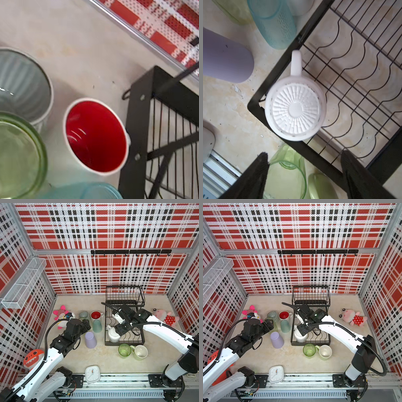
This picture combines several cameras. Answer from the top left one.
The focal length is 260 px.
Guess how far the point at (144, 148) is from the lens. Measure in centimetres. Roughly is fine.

33 cm.

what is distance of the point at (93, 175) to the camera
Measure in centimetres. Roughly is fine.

26 cm.

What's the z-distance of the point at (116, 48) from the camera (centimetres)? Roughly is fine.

51 cm.

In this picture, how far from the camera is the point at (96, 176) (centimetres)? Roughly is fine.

26 cm.

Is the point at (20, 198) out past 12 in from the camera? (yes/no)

No.

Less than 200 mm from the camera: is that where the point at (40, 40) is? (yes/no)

No.

